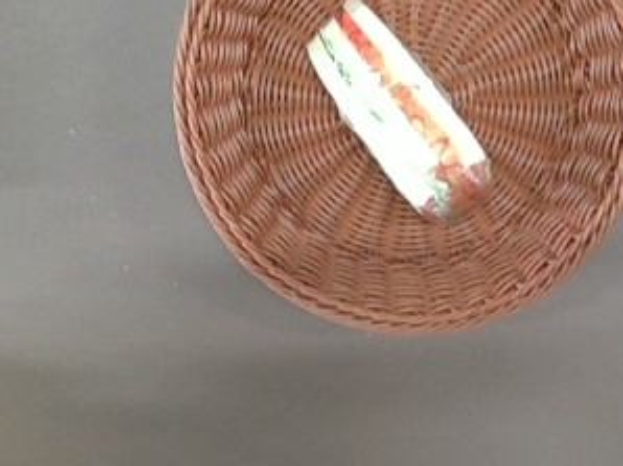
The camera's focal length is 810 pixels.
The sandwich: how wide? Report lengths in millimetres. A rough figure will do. 53
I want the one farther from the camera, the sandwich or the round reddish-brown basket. round reddish-brown basket
